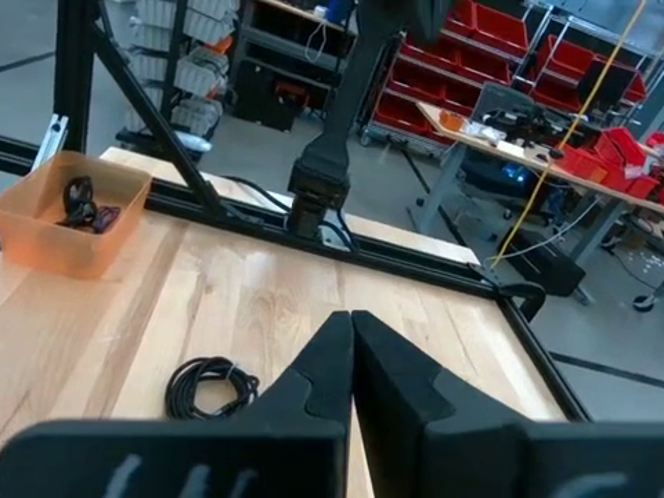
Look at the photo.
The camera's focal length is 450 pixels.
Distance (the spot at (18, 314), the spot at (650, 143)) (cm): 423.3
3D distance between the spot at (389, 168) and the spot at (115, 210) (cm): 353.9
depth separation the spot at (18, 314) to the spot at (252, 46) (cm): 336.8
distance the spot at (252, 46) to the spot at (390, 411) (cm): 416.4
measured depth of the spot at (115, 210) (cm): 58.9
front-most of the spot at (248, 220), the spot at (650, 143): spot at (248, 220)
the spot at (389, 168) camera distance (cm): 397.6
